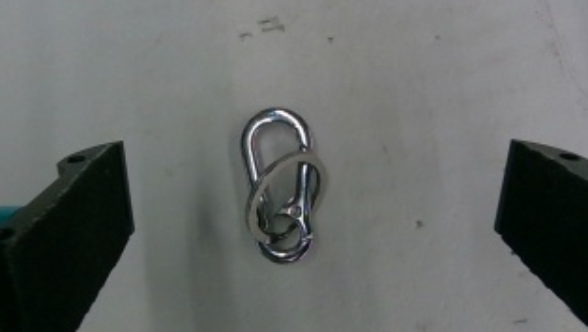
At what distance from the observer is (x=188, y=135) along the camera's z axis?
0.436 ft

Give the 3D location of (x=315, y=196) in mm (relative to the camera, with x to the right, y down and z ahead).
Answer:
(7, 10, 134)

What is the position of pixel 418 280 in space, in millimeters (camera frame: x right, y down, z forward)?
(40, 37, 137)

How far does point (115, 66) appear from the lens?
0.433 ft

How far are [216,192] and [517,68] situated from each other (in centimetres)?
11.3

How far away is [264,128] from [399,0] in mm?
66

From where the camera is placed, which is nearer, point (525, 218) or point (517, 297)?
point (525, 218)

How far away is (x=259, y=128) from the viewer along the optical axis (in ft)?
0.441

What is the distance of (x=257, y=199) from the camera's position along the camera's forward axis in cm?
12.8

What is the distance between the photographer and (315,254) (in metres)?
0.134

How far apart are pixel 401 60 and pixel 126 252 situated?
112mm

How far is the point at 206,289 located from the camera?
5.13 inches

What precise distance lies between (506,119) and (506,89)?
0.011 meters

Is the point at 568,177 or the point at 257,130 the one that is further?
the point at 257,130

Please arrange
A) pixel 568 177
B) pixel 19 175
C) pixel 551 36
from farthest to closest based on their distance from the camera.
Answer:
pixel 551 36
pixel 19 175
pixel 568 177

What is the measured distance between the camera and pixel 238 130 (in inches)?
5.30

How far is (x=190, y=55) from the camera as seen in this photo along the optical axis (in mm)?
135

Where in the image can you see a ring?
(279, 186)
